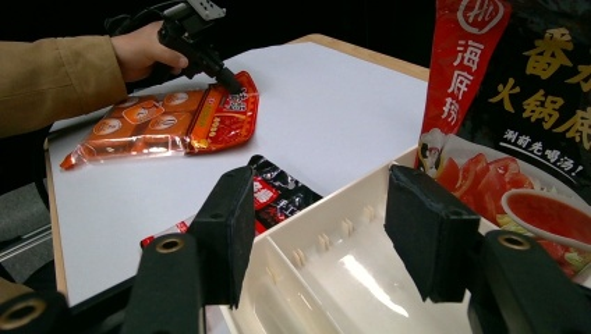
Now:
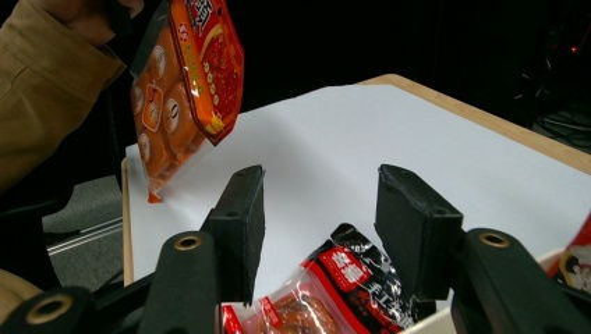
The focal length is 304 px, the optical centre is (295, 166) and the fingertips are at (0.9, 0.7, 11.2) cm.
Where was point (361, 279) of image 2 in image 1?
[271, 198]
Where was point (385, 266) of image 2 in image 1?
[291, 184]
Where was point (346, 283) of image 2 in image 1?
[257, 203]
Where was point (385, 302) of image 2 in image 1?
[290, 212]
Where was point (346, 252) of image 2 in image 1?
[259, 180]
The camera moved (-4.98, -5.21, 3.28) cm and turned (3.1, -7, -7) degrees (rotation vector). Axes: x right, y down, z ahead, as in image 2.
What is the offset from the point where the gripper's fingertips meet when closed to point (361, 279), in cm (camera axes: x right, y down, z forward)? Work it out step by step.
Same point in image 1: (271, 198)
Lens distortion: small
Without the rotation = (271, 198) rotated by (-3.1, 7, 7) degrees = (303, 214)
Parallax in y = 214 − 279 = -65 px
Pixels from centre = 214 − 166 = 48 px
Depth = (focal length × move down − pixels from centre × move ahead) / parallax = (304 × (-5.21) − 48 × 3.28) / (-65) = (-1583.84 − 157.44) / (-65) = -1741.28 / (-65) = 26.8 cm
Right of the camera = (x − centre x) × depth / focal length = (361 − 295) × 26.8 / 304 = 5.8 cm
Down from the camera = (y − centre y) × depth / focal length = (279 − 166) × 26.8 / 304 = 10.0 cm
From the fingertips = (right, down, depth) − fingertips = (5.8, 10.0, 26.8) − (0.9, 0.7, 11.2) = (4.9, 9.3, 15.6) cm
If I closed now, would that point be between the fingertips? no
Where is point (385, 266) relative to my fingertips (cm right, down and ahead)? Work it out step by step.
Same point in image 1: (291, 184)
Lens distortion: small
Without the rotation = (291, 184) rotated by (-3.1, 7, 7) degrees = (325, 202)
Parallax in y = 202 − 266 = -64 px
Pixels from centre = 202 − 166 = 36 px
Depth = (focal length × move down − pixels from centre × move ahead) / parallax = (304 × (-5.21) − 36 × 3.28) / (-64) = (-1583.84 − 118.08) / (-64) = -1701.92 / (-64) = 26.6 cm
Right of the camera = (x − centre x) × depth / focal length = (385 − 295) × 26.6 / 304 = 7.9 cm
Down from the camera = (y − centre y) × depth / focal length = (266 − 166) × 26.6 / 304 = 8.8 cm
From the fingertips = (right, down, depth) − fingertips = (7.9, 8.8, 26.6) − (0.9, 0.7, 11.2) = (7.0, 8.1, 15.4) cm
If I closed now, would that point be between the fingertips? no
